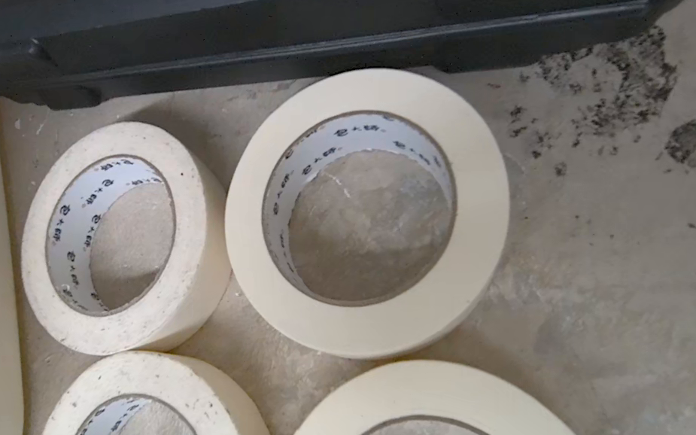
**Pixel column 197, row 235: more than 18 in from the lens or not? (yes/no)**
no

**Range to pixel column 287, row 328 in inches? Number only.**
8.3

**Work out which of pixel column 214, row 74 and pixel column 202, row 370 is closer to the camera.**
pixel column 202, row 370

